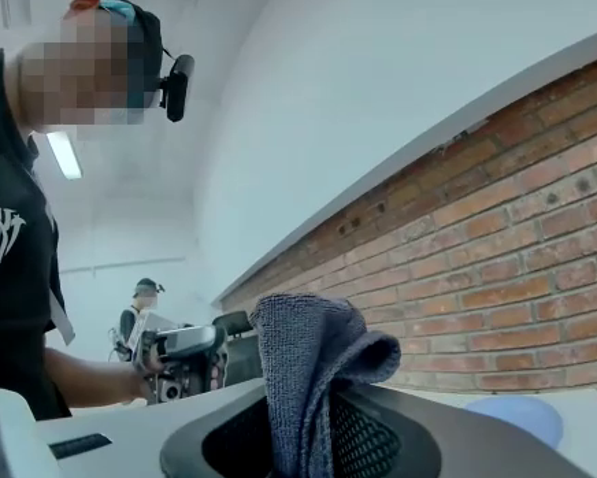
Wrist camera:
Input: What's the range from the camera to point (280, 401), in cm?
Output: roughly 6.1 cm
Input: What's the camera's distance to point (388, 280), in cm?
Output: roughly 65.0 cm
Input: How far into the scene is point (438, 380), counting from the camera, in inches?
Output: roughly 18.2 in
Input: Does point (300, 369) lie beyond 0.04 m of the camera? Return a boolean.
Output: true
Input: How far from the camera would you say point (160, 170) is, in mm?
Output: roughly 2318 mm
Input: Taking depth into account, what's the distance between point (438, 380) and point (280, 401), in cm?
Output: roughly 69.5 cm
